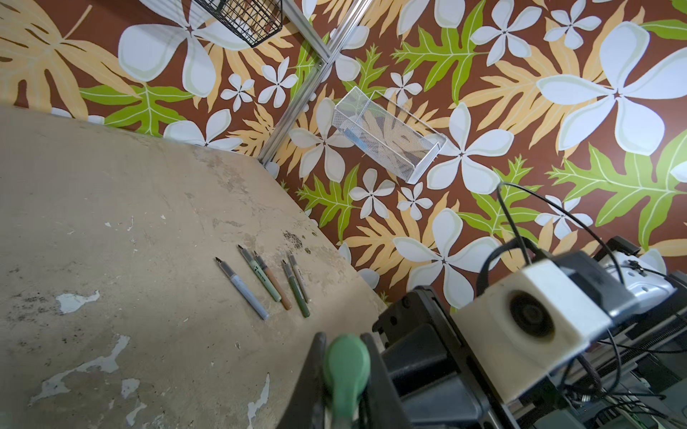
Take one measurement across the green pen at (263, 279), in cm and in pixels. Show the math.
True size ≈ 12.0 cm
Endpoints: (239, 245), (279, 300)
Size in pixels = √((279 - 239)² + (300 - 245)²) = 68 px
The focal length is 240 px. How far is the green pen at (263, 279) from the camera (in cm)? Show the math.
Depth = focal length × true size / size in pixels = 240 × 12.0 / 68 = 42.4 cm
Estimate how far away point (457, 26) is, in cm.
63.4
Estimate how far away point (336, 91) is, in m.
0.78
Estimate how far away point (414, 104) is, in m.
0.68
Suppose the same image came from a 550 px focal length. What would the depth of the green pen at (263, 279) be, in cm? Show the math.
Depth = focal length × true size / size in pixels = 550 × 12.0 / 68 = 97.1 cm
